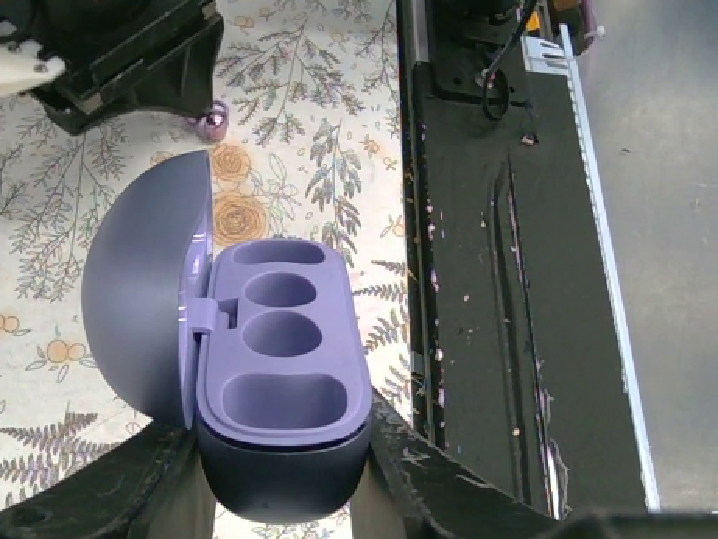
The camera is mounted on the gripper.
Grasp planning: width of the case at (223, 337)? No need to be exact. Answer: Roughly 6 centimeters.
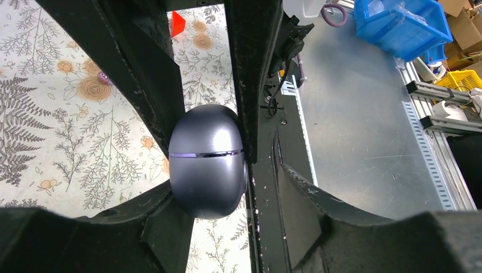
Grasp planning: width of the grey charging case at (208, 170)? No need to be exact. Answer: Roughly 3 centimeters.
